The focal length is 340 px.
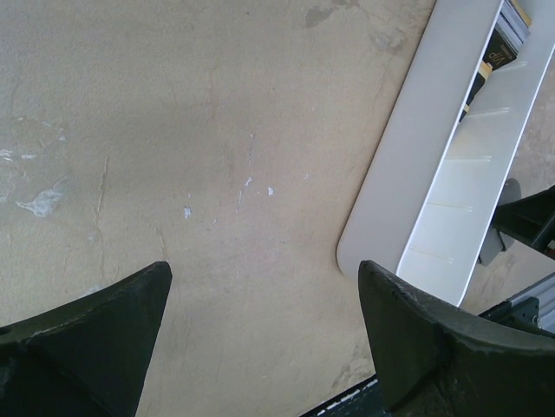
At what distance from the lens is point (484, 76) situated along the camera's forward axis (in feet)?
1.182

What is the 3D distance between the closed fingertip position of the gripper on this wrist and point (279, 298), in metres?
0.164

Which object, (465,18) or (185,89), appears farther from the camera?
(465,18)

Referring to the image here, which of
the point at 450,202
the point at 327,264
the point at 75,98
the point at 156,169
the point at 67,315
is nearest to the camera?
the point at 67,315

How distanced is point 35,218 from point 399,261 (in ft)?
0.823

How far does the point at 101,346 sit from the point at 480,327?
0.310 feet

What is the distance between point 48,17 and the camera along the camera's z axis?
0.193 m

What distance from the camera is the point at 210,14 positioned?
23.8cm

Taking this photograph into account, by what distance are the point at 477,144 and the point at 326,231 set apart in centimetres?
19.1

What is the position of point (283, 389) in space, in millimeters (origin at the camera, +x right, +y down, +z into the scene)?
(1, 170, 321)

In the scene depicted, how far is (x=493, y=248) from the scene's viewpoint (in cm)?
46.3

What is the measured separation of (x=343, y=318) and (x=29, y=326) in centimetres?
30.9

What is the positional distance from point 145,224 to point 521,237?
0.397m

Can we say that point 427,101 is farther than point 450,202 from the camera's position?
No

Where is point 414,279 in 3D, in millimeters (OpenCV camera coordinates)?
(138, 71, 351)

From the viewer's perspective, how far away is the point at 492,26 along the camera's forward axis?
27.5cm

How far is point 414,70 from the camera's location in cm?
33.2

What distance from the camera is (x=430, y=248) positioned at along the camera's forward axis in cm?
35.2

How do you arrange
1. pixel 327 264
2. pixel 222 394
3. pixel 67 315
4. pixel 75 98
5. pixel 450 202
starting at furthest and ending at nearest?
pixel 450 202 → pixel 327 264 → pixel 222 394 → pixel 75 98 → pixel 67 315

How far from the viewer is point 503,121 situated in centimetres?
34.0

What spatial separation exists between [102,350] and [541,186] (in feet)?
2.108

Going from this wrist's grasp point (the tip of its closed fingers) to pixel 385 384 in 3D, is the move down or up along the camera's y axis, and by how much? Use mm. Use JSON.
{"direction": "down", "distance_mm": 33}

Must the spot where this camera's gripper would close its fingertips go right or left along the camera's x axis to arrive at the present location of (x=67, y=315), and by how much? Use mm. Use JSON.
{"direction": "left", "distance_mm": 46}

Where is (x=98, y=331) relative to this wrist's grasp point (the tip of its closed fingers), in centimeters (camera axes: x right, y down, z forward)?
(-4.0, 0.6, -6.1)

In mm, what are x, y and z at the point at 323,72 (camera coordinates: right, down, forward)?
(37, -121, 294)

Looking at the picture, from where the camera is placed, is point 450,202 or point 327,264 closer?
point 327,264

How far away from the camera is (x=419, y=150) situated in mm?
289
